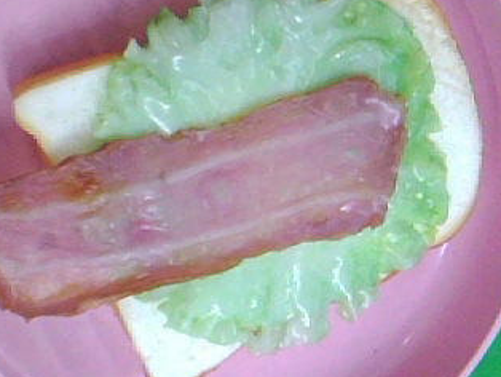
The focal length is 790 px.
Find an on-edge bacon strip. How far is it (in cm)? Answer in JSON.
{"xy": [134, 216], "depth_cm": 22.2}
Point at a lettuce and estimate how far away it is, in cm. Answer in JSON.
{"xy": [268, 35], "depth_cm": 22.6}
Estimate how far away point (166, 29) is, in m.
0.217
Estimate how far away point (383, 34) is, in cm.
23.7
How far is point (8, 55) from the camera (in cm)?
22.9
